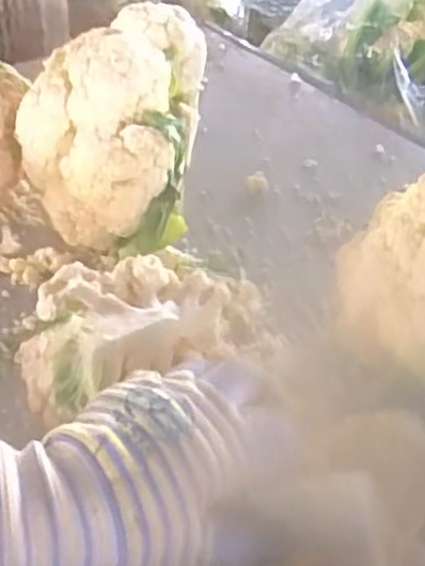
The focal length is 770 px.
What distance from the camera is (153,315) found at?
469mm

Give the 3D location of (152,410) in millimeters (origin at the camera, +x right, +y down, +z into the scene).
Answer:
(-26, 55, 332)

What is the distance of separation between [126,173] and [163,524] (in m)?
0.291

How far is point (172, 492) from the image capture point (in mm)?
318

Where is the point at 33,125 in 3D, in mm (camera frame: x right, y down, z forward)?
(-132, -117, 574)

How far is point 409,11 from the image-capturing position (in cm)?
114.6

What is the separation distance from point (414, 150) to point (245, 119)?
0.604 ft

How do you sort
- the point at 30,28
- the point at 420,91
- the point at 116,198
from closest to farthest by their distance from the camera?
the point at 116,198
the point at 420,91
the point at 30,28

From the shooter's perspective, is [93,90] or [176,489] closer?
[176,489]

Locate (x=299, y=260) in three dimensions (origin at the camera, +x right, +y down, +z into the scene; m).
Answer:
(0.073, -0.019, 0.636)

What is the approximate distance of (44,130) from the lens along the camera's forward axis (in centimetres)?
57.3

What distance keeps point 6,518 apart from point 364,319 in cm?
27.8

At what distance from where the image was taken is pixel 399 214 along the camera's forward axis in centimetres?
50.8

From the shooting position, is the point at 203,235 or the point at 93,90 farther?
the point at 203,235

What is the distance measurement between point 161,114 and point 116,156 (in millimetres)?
48

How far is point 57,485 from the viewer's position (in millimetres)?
316

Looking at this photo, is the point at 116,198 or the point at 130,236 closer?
the point at 116,198

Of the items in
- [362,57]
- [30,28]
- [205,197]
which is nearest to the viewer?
[205,197]

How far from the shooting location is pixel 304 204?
2.311 ft

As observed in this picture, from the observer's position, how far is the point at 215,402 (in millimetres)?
340

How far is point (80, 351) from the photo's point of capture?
44.6 cm

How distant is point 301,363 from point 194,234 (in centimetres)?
18.5

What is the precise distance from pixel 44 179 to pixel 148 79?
0.111 meters
